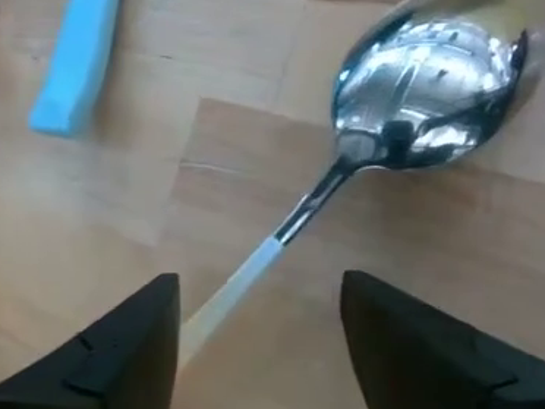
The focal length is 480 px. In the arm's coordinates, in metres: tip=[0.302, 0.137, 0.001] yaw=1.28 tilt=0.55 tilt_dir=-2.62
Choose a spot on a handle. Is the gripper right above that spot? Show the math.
Handle: at (249, 273)
Spot straight below the gripper: (285, 290)
Offset right in the picture ≈ -0.007 m
Offset up in the picture ≈ 0.004 m
Picture right, in the arm's axes = (cos(yaw), sin(yaw)) = (cos(1.28), sin(1.28)) = (0.287, 0.958)
Picture up, in the arm's axes = (-sin(yaw), cos(yaw)) = (-0.958, 0.287)
Move = offset right × picture right + offset up × picture up = -0.007 × (0.287, 0.958) + 0.004 × (-0.958, 0.287) = (-0.006, -0.006) m
Target = tip + move = (0.302, 0.137) + (-0.006, -0.006) = (0.296, 0.131) m
Length of the move = √((-0.006)² + (-0.006)²) = 0.008 m
Lined up (within 0.02 m)? 0.008 < 0.02, so yes
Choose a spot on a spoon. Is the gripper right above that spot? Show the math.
Spoon: at (425, 75)
Spot straight below the gripper: (285, 290)
Offset right in the picture ≈ 0.033 m
Offset up in the picture ≈ 0.046 m
Picture right, in the arm's axes = (cos(yaw), sin(yaw)) = (cos(1.28), sin(1.28)) = (0.287, 0.958)
Picture up, in the arm's axes = (-sin(yaw), cos(yaw)) = (-0.958, 0.287)
Move = offset right × picture right + offset up × picture up = 0.033 × (0.287, 0.958) + 0.046 × (-0.958, 0.287) = (-0.035, 0.045) m
Target = tip + move = (0.302, 0.137) + (-0.035, 0.045) = (0.267, 0.182) m
Length of the move = √((-0.035)² + 0.045²) = 0.057 m
Lined up (within 0.02 m)? 0.057 ≥ 0.02, so no
